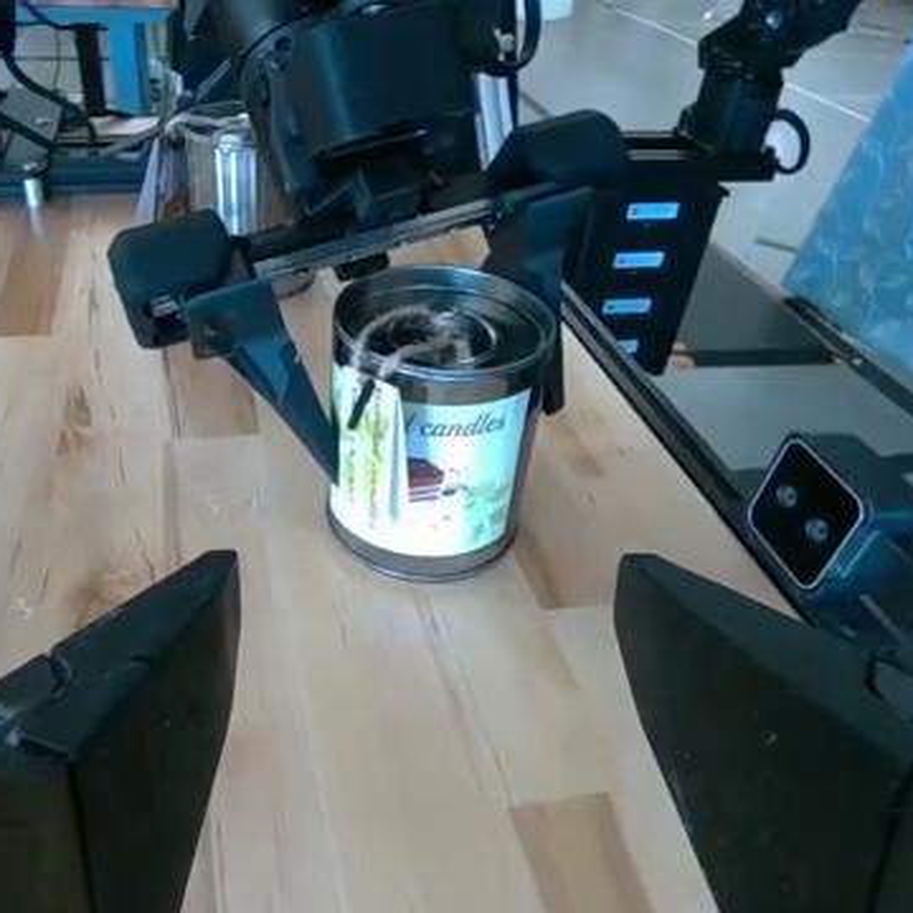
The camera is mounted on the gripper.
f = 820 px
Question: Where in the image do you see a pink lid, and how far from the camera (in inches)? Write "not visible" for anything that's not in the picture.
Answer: not visible

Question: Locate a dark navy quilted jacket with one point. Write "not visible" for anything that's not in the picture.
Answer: not visible

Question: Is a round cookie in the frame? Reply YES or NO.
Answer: NO

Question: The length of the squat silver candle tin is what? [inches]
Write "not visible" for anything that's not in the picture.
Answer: Around 4.5 in long.

